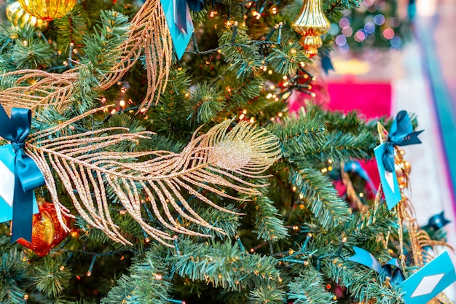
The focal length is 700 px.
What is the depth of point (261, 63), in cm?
82.5
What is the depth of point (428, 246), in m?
1.047
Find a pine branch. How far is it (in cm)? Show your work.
Pixel: (224, 265)
Endpoints: (173, 257), (279, 274)
Apparent span = √((279 - 173)² + (274 - 257)²) = 107 px
Physical span ≈ 11.6 cm
Distance from the camera = focal length × physical span / apparent span = 700 × 11.6 / 107 = 75.9 cm
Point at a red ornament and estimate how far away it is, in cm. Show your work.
Pixel: (45, 230)
Endpoints: (36, 254), (53, 204)
Apparent span = √((53 - 36)² + (254 - 204)²) = 53 px
Physical span ≈ 6.0 cm
Distance from the camera = focal length × physical span / apparent span = 700 × 6.0 / 53 = 79.2 cm
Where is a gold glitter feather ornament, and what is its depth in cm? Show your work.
Pixel: (149, 175)
Endpoints: (44, 177), (278, 157)
Apparent span = √((278 - 44)² + (177 - 157)²) = 235 px
Physical span ≈ 25.7 cm
Distance from the camera = focal length × physical span / apparent span = 700 × 25.7 / 235 = 76.6 cm
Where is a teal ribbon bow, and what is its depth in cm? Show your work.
Pixel: (399, 138)
Endpoints: (385, 168), (408, 114)
Apparent span = √((408 - 385)² + (168 - 114)²) = 59 px
Physical span ≈ 7.6 cm
Distance from the camera = focal length × physical span / apparent span = 700 × 7.6 / 59 = 90.2 cm
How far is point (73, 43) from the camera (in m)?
0.845
